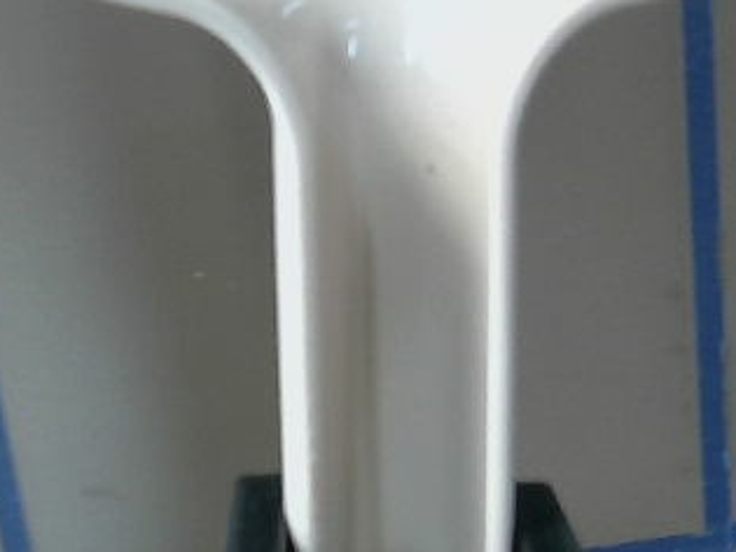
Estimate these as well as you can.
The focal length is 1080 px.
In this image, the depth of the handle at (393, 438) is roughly 14.6 centimeters.
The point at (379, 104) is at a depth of 14.6 centimeters.
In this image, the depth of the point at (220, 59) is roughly 32.0 centimeters.
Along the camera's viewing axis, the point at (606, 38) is 34.4 centimeters out.
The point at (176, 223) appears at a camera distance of 32.8 centimeters.
